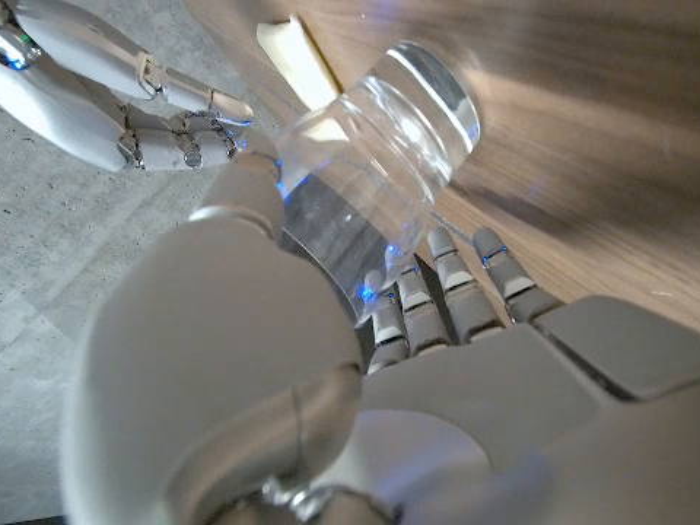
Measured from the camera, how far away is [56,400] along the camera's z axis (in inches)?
41.23

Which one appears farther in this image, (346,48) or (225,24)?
(225,24)

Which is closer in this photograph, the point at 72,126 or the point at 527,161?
the point at 527,161

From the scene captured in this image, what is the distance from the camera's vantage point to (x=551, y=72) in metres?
0.103

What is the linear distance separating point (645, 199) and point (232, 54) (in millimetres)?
744

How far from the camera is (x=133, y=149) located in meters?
0.263

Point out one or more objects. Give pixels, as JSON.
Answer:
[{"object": "clear cup", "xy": [368, 161]}]

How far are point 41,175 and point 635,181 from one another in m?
0.999

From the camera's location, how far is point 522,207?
176 mm

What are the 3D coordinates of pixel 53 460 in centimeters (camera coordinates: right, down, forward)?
(-96.0, 59.7, 115.3)

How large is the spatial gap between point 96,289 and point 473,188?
1.055 meters

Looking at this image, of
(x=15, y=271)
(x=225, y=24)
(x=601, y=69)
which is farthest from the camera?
(x=15, y=271)

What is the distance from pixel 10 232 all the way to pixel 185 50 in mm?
524

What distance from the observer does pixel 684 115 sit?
78mm

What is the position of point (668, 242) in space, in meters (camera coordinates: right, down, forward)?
(0.118, -0.007, 0.108)

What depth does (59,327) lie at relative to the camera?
3.090 feet

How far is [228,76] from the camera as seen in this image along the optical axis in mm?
835

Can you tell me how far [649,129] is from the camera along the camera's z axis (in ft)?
0.287
